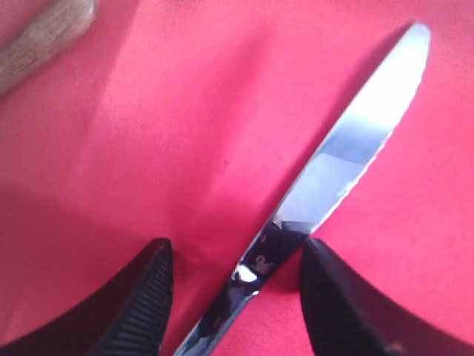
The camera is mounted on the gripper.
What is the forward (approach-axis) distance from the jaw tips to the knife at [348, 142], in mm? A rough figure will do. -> 14
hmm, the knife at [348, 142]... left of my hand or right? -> right
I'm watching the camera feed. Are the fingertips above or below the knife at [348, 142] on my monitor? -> below
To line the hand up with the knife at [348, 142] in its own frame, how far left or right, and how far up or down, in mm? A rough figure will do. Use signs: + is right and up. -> (36, 38)
